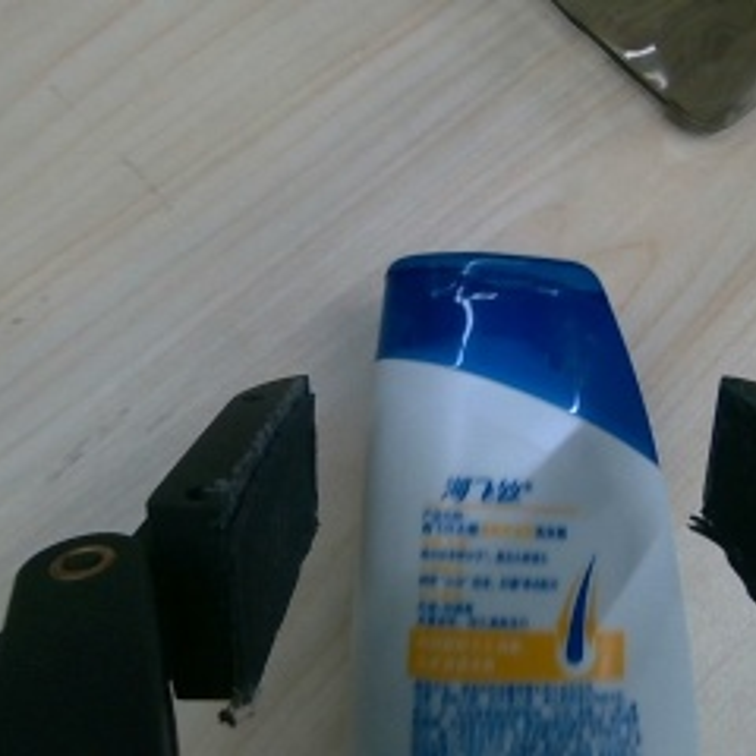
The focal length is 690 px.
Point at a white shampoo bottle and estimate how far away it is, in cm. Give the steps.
Position in the image: (518, 533)
Edges: (366, 504), (666, 504)
Size in the image = 666 − 366 = 300 px
Physical size ≈ 5.1 cm
Distance from the camera = focal length × physical size ÷ size in the image = 690 × 5.1 ÷ 300 = 11.7 cm
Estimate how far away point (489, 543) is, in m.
0.11
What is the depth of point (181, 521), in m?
0.07
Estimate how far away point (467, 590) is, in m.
0.11
